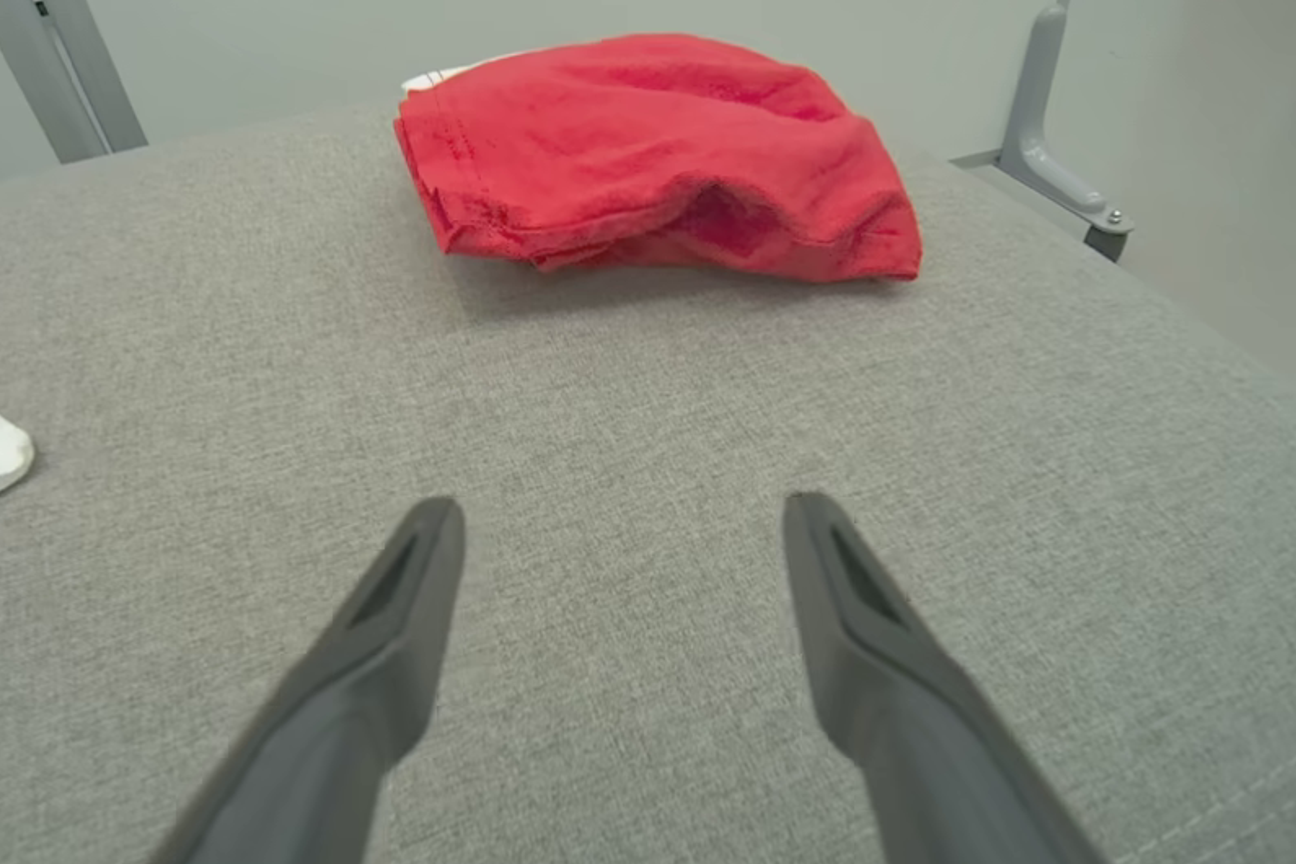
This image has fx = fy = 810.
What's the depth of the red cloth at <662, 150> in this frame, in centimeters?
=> 24.3 centimeters
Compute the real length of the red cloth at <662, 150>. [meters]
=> 0.161 meters
